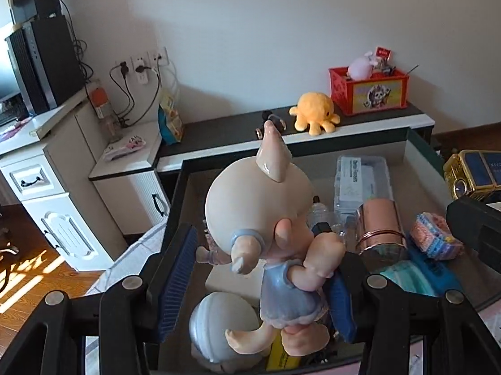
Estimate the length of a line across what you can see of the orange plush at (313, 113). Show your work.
Real size ≈ 16.2 cm
Endpoints: (295, 120), (333, 107)
Apparent size = √((333 - 295)² + (120 - 107)²) = 40 px
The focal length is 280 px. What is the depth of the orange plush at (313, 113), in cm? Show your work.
Depth = focal length × real size / apparent size = 280 × 16.2 / 40 = 113.4 cm
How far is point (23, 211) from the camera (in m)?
1.51
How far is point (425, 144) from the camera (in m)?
0.27
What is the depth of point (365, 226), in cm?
21.2
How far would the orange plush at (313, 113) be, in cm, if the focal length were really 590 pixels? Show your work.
Depth = focal length × real size / apparent size = 590 × 16.2 / 40 = 238.9 cm
